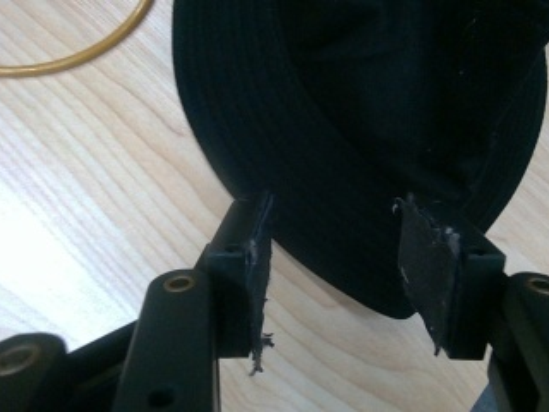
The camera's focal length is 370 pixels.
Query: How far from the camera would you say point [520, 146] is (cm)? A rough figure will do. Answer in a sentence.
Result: Point [520, 146] has a depth from the camera of 23 centimetres.
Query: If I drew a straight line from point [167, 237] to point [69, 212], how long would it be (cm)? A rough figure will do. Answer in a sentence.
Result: The vector from point [167, 237] to point [69, 212] has a length of 5 centimetres.
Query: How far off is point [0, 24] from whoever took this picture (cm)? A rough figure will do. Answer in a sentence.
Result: The camera is separated from point [0, 24] by 21 centimetres.
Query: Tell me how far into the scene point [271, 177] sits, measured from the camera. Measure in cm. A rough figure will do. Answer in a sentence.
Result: From the lens, point [271, 177] is about 21 centimetres away.
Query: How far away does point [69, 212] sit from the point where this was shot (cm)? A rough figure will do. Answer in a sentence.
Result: Point [69, 212] lies at roughly 20 centimetres from the camera.
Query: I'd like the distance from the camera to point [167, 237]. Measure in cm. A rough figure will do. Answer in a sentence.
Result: The estimated depth of point [167, 237] from the camera is 20 centimetres.
